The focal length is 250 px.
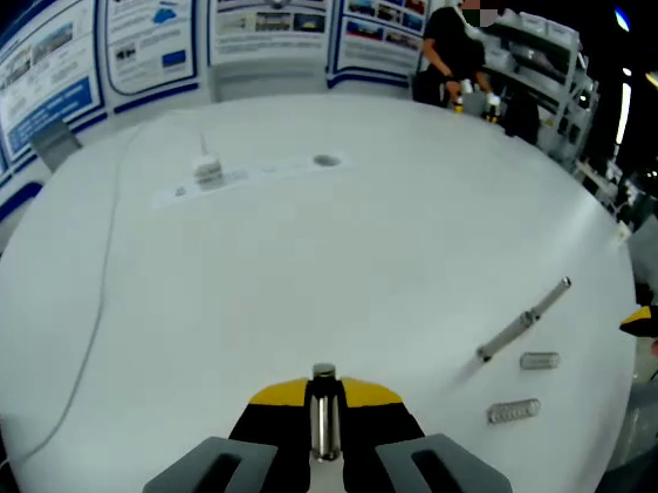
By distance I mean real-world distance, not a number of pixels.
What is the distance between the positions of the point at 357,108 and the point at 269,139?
398mm

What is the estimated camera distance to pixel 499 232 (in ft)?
0.953

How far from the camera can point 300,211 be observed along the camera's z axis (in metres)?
0.266

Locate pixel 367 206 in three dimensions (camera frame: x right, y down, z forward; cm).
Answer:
(4.4, -4.7, 28.5)

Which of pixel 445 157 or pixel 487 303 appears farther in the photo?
pixel 445 157

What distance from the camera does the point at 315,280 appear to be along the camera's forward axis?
0.202 m

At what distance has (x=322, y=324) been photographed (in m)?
0.174

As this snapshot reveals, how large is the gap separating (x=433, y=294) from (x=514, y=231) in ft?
0.733

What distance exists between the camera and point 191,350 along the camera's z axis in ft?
0.475

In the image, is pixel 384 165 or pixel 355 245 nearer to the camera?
pixel 355 245

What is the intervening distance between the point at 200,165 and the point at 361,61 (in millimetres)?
2215

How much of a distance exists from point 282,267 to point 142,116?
2.004 meters

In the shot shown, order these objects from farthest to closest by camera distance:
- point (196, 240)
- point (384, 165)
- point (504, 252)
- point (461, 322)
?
point (384, 165) > point (504, 252) > point (196, 240) > point (461, 322)

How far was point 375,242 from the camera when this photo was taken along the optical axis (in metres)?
0.242

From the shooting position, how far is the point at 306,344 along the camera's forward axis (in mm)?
162

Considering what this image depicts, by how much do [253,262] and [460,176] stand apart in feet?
1.289

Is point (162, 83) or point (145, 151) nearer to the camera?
point (145, 151)

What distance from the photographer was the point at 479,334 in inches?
6.96

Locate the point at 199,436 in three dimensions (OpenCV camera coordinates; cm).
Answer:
(-7.9, 11.6, 10.4)

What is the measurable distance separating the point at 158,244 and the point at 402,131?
556 mm

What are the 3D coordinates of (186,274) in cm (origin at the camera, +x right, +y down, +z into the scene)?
(-12.4, 2.3, 19.1)

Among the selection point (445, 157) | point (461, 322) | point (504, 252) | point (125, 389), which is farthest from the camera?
point (445, 157)

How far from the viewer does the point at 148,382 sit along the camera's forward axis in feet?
0.394
